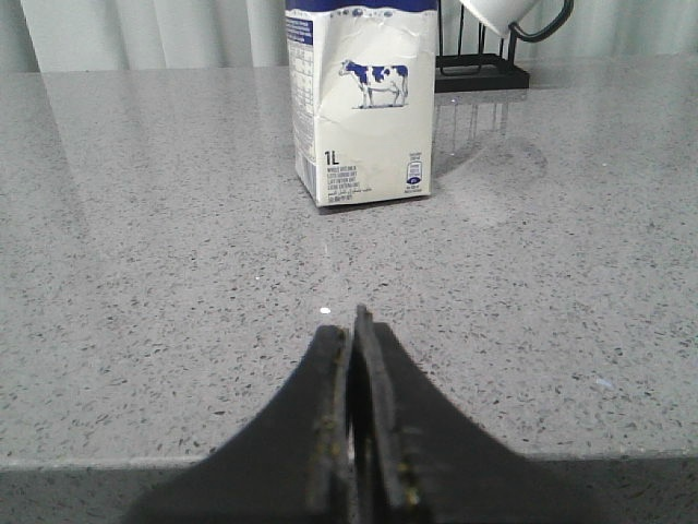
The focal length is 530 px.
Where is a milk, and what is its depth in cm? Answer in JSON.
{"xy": [362, 104], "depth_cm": 29.9}
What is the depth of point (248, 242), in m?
0.298
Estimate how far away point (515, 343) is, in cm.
21.7
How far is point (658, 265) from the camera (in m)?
0.264
